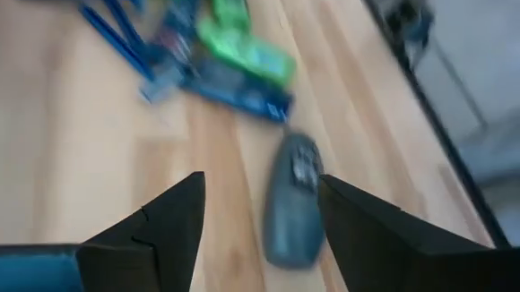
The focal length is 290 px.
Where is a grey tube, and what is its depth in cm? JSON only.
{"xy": [295, 198], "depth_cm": 20.5}
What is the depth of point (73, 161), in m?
0.184
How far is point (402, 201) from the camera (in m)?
0.245
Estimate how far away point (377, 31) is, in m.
0.321
